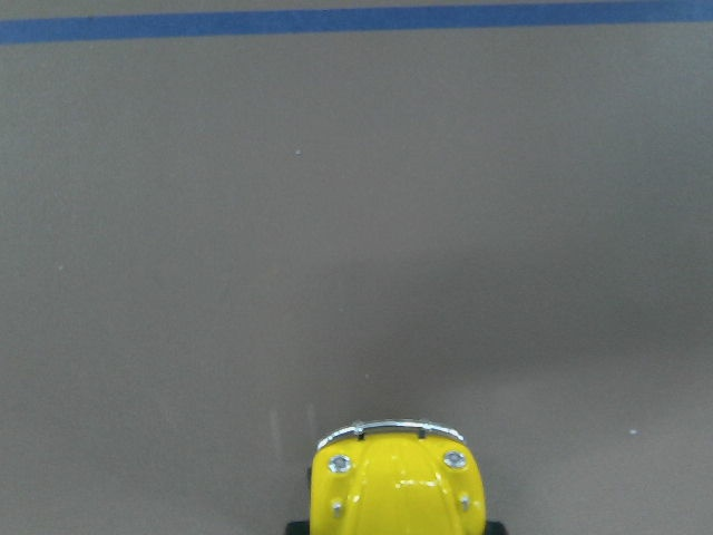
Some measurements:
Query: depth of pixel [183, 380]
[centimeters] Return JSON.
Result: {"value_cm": 17.4}
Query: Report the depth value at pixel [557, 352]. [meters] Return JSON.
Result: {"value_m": 0.184}
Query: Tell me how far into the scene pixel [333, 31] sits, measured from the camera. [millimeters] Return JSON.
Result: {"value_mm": 206}
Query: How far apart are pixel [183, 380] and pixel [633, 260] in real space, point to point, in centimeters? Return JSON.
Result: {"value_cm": 16.8}
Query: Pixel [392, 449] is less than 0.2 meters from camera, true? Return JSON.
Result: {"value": true}
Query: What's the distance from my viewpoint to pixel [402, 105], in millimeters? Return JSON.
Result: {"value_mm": 200}
